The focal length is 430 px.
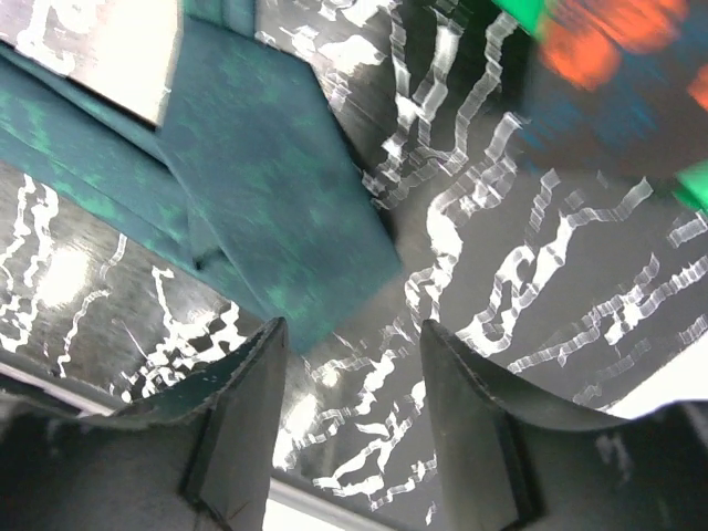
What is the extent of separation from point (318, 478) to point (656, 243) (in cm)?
29.1

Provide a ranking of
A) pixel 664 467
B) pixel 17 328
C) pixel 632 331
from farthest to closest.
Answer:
pixel 17 328 > pixel 632 331 > pixel 664 467

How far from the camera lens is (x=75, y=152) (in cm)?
22.5

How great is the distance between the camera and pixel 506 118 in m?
0.211

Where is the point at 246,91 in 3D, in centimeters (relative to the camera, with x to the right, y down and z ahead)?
(-5.5, -8.7, 21.0)

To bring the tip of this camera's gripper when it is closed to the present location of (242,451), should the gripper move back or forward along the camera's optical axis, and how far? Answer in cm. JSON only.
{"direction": "back", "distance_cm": 6.0}

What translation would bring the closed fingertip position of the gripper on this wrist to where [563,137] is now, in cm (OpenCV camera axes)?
(7.3, -6.5, 0.0)

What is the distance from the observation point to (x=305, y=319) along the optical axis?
231 mm

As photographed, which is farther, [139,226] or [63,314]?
[63,314]

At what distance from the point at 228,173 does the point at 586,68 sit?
0.155 meters

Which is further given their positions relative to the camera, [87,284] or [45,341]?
[45,341]

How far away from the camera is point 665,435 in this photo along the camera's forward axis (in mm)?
36

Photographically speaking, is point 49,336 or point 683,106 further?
point 49,336

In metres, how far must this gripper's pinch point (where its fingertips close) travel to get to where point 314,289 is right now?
0.081

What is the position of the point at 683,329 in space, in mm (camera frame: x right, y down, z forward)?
(201, 36, 264)

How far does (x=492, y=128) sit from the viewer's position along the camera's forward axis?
0.702 feet

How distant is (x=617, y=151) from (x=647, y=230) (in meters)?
0.112

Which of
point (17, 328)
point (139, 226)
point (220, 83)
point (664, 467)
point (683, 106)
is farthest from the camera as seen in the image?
point (17, 328)

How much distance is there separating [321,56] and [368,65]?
0.074 feet

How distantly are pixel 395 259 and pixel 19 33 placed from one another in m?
0.213

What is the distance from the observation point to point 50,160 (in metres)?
0.227

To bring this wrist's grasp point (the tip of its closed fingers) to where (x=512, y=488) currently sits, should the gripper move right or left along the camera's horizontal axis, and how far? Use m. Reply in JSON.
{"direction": "right", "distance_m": 0.024}

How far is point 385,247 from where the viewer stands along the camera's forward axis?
0.235 m

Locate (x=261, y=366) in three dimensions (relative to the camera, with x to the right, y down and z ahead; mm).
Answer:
(-24, 24, 106)

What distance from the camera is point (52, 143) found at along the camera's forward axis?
0.730 ft

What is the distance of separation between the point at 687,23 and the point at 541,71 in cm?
3.8

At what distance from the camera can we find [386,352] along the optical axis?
283 millimetres
